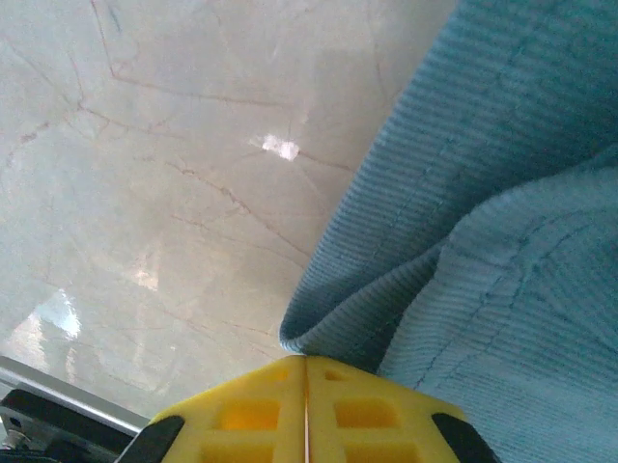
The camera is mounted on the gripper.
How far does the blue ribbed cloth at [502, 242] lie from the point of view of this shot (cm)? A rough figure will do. 7 cm
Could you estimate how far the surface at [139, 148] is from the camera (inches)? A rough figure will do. 3 in
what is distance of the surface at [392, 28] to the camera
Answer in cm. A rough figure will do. 6 cm
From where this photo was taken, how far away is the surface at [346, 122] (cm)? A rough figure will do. 7 cm
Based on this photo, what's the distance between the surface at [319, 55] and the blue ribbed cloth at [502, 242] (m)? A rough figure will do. 0.05 m
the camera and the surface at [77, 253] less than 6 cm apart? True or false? false
